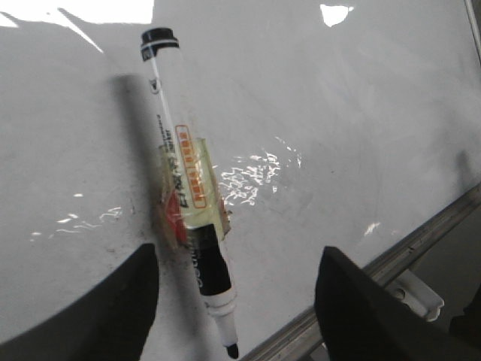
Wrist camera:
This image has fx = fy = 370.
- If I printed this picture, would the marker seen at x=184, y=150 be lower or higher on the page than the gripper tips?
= higher
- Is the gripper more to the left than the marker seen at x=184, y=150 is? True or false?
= false
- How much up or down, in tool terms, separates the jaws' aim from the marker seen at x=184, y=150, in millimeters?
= up by 27
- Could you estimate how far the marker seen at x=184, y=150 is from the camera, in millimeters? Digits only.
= 142
